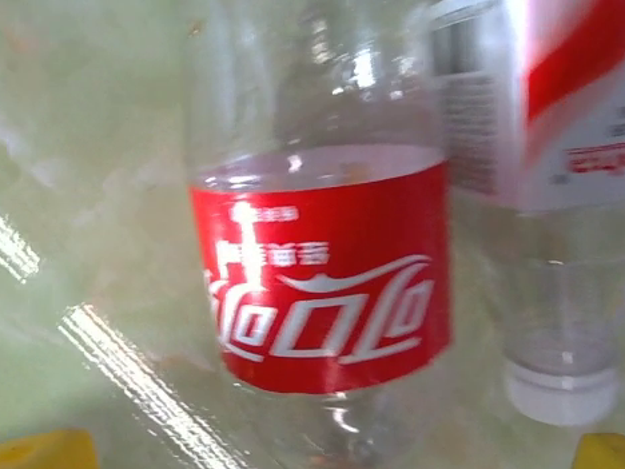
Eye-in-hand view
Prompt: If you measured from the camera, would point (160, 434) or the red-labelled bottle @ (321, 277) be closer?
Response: red-labelled bottle @ (321, 277)

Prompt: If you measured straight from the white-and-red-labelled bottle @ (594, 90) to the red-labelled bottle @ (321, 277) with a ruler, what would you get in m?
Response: 0.068

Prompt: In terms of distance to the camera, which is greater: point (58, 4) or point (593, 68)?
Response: point (58, 4)

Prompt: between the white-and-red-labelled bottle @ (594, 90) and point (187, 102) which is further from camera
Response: point (187, 102)

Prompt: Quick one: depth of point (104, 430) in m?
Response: 0.167

